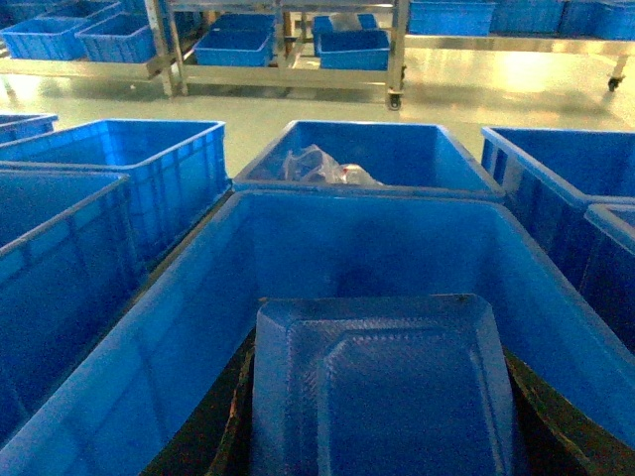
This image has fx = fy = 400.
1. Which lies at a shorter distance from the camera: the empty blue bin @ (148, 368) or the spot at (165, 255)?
The empty blue bin @ (148, 368).
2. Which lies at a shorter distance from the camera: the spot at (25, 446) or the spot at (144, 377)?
The spot at (25, 446).
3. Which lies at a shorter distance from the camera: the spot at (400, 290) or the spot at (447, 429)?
The spot at (447, 429).
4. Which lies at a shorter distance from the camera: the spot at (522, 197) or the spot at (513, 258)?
The spot at (513, 258).
